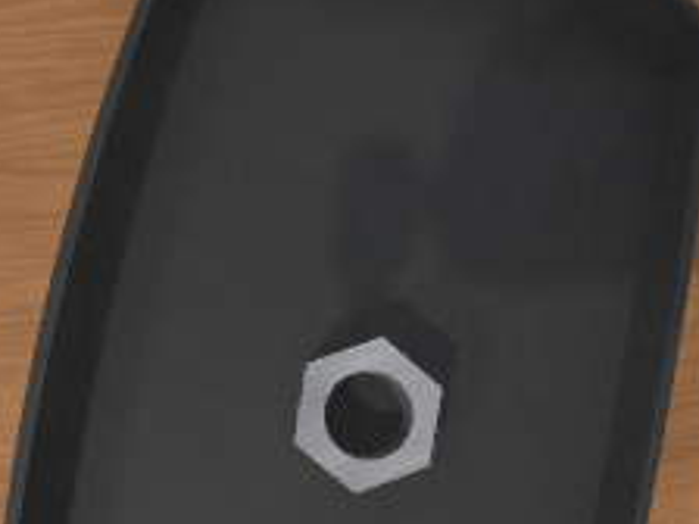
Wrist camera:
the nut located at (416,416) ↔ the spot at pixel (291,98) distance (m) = 0.09
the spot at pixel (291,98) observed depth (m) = 0.22
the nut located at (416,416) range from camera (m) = 0.19
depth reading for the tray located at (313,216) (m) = 0.21
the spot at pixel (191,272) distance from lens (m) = 0.21
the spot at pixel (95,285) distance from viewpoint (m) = 0.20
